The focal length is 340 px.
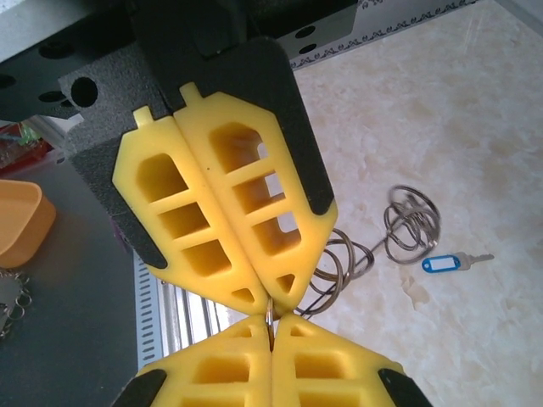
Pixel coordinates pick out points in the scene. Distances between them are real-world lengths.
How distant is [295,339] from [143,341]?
1.642 feet

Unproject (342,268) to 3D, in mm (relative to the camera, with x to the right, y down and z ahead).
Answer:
(103, 89, 487)

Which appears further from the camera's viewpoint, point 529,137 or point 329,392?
point 529,137

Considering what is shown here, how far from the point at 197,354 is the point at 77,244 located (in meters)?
0.653

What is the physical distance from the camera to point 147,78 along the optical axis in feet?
0.226

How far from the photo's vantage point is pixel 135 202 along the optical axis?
7.8 centimetres

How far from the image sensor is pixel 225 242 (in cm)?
8.3

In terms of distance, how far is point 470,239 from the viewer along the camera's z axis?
0.466 meters

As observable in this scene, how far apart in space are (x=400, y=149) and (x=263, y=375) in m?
0.564

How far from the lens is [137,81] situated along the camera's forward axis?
0.228 ft

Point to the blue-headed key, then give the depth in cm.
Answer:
(441, 264), 45.5 cm

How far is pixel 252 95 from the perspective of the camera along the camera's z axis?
69mm

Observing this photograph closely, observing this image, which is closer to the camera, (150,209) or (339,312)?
(150,209)

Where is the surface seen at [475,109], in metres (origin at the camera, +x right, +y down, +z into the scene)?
(0.352, -0.168, 0.571)

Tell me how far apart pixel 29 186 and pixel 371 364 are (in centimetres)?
75.3

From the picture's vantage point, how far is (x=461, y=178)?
0.514 m

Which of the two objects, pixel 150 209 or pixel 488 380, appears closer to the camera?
pixel 150 209

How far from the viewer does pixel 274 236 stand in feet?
0.296
